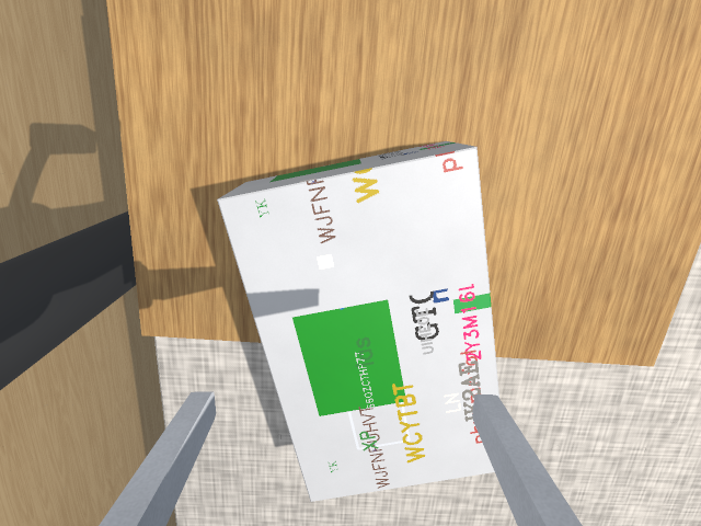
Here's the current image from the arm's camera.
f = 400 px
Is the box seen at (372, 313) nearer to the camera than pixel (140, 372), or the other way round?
The box seen at (372, 313)
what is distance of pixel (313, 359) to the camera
23.9 cm
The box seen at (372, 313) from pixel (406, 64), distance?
15.4 cm
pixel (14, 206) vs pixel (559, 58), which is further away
Pixel (14, 206)
